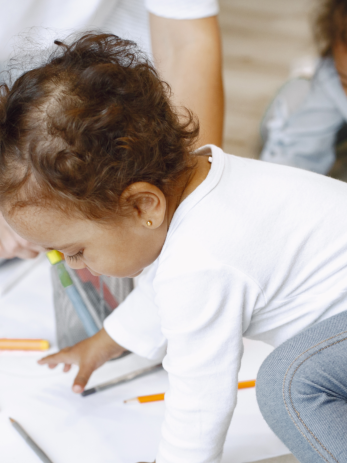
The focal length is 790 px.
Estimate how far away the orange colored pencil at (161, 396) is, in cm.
90.8
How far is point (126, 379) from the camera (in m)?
0.938
